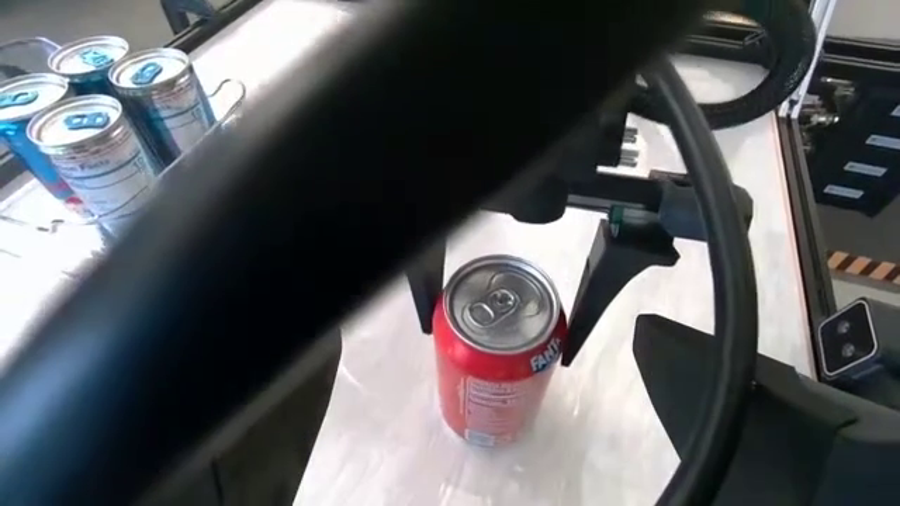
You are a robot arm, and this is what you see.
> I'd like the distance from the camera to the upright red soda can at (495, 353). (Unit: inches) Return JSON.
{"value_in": 8.1}
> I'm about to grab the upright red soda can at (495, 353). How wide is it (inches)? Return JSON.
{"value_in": 2.4}
